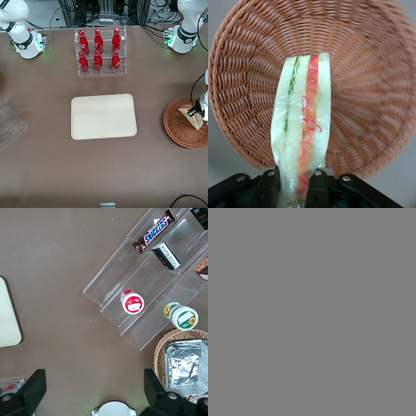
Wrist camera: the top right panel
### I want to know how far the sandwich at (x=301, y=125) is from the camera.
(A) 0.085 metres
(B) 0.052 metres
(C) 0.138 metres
(C) 0.138 metres

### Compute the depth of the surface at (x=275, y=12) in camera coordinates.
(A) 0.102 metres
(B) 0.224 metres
(B) 0.224 metres

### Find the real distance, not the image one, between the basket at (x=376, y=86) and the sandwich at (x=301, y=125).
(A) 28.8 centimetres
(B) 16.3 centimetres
(B) 16.3 centimetres

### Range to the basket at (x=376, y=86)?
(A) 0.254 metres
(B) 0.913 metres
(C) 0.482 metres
(A) 0.254 metres

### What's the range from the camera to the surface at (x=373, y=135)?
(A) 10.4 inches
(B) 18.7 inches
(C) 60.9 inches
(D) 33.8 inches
(A) 10.4 inches

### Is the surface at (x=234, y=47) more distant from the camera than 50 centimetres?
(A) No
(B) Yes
(A) No

